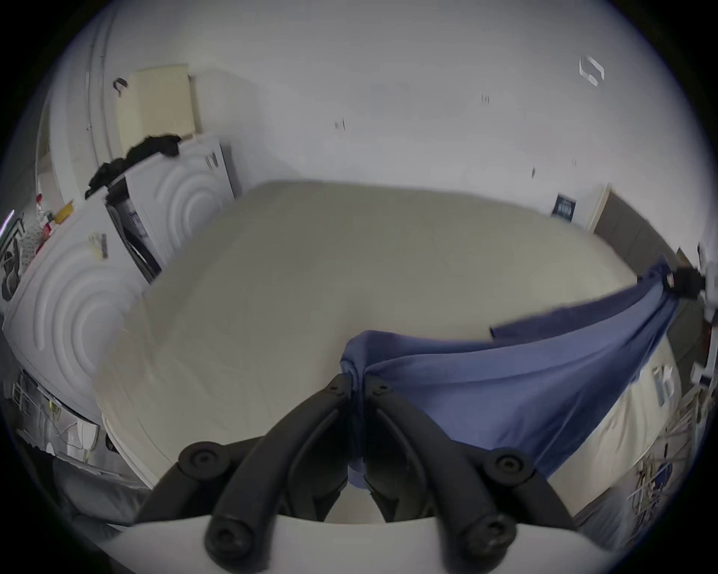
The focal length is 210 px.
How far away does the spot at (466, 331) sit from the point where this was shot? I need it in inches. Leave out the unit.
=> 13.4
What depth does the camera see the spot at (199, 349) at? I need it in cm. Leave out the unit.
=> 31.2
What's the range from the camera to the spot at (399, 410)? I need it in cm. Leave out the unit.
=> 7.5
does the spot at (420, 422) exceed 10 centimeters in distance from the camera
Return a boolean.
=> False
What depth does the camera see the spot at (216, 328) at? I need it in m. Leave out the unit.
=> 0.346
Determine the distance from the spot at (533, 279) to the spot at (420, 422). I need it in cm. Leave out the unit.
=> 56.8
